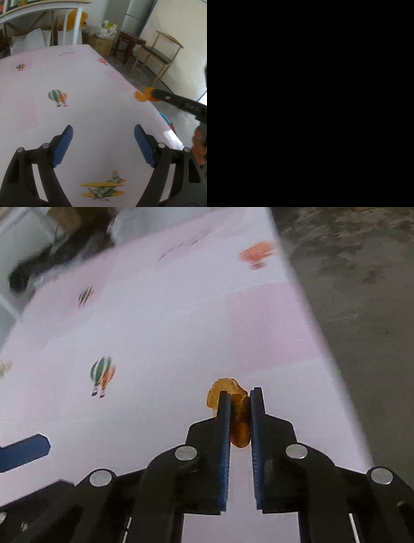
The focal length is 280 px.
From the camera, how far is the pink table at pixel (160,323)? Measure in mm. Answer in JSON.
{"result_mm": 286}
Let me know the depth of the surface at (328,327). Measure in mm. Answer in JSON.
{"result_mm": 762}
how far away is the surface at (173,345) from the camera in this shot
Measure in mm. Answer in JSON.
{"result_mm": 258}
What's the depth of the surface at (391,361) in this frame? Measure in mm. Answer in JSON.
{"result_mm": 616}
